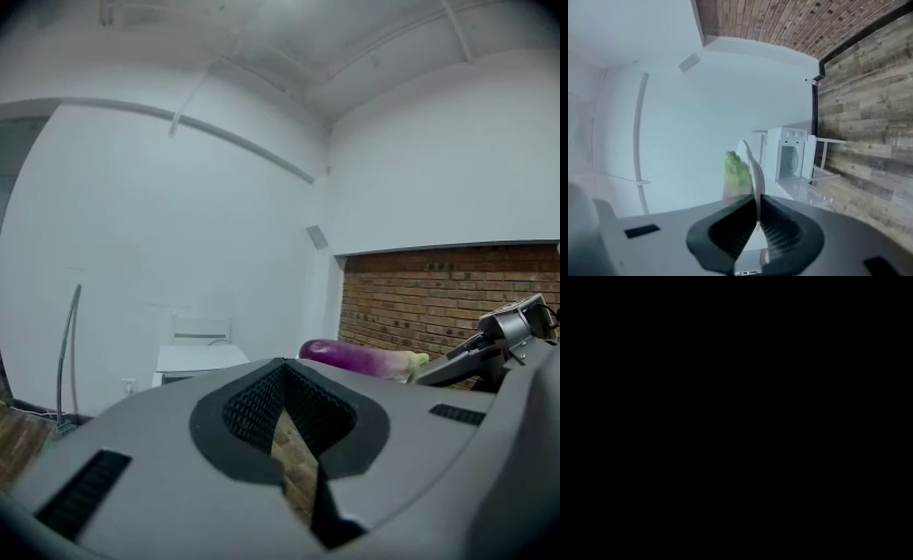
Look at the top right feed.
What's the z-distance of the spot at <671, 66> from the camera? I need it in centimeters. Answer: 94.0
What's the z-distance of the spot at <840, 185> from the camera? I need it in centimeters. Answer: 73.4
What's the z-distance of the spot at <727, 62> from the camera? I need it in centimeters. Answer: 106.4
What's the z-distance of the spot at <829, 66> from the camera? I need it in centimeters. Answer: 90.0
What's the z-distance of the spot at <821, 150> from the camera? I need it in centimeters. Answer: 104.3
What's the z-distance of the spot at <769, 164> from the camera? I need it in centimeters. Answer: 92.7
